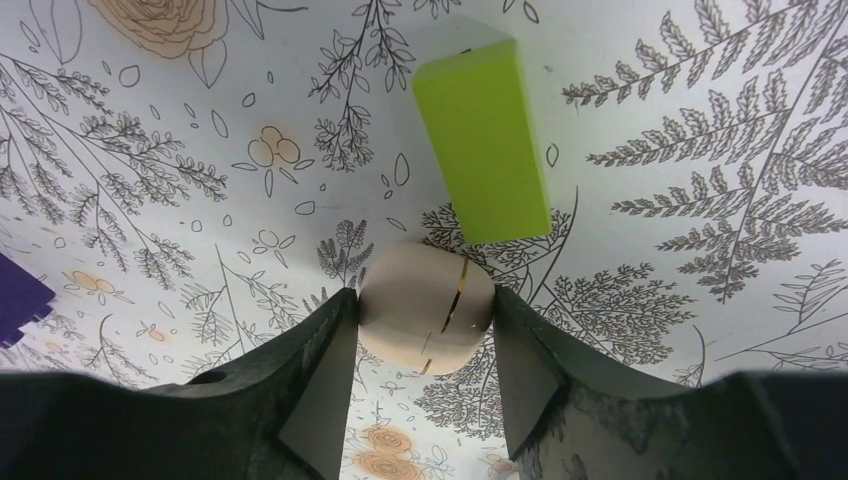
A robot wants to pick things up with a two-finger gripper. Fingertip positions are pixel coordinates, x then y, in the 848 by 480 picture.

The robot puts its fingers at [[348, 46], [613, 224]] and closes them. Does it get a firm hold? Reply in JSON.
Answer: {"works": true}

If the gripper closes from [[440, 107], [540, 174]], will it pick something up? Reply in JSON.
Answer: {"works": false, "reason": "too_narrow"}

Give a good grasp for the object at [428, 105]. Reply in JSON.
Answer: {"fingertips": [[409, 163], [583, 126]]}

